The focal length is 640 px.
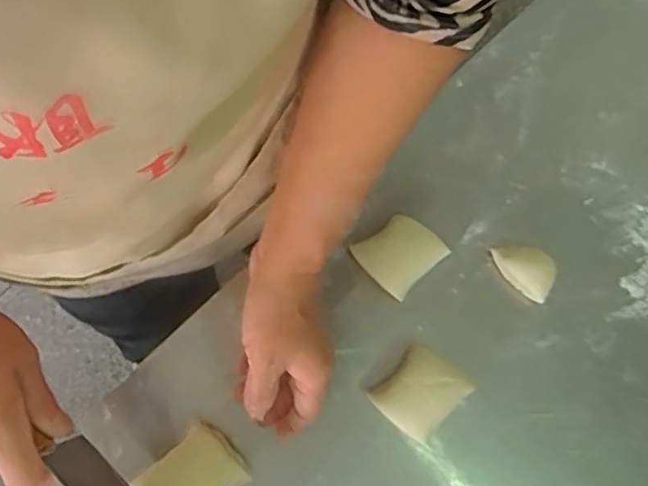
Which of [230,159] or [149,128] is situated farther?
[230,159]

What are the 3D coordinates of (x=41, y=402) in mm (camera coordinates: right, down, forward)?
(-183, 104, 417)

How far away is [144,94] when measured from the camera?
7.90 inches

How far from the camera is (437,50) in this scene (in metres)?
0.348

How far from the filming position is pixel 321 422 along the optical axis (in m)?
0.535

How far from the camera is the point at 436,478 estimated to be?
1.694ft

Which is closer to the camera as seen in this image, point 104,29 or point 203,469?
point 104,29

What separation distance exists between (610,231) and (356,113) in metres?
0.310

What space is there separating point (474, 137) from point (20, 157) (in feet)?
1.469

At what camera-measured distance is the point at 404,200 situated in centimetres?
56.6

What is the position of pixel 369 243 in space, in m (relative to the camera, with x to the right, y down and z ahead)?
(0.038, 0.000, 0.527)

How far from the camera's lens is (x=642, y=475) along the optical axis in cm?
52.2

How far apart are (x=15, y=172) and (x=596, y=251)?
48.3 cm

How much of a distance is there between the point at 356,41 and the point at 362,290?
25.0cm

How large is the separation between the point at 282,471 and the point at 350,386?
90 millimetres

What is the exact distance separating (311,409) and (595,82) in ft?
1.288

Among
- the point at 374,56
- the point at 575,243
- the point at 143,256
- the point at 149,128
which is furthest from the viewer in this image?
the point at 575,243

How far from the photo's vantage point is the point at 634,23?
0.603 meters

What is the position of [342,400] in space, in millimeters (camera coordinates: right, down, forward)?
(15, 133, 537)

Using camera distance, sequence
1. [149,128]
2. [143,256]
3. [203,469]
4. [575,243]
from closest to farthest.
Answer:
[149,128]
[143,256]
[203,469]
[575,243]

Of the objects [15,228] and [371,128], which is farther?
[371,128]

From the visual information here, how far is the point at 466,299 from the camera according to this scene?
1.811 feet

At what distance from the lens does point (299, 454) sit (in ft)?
1.740
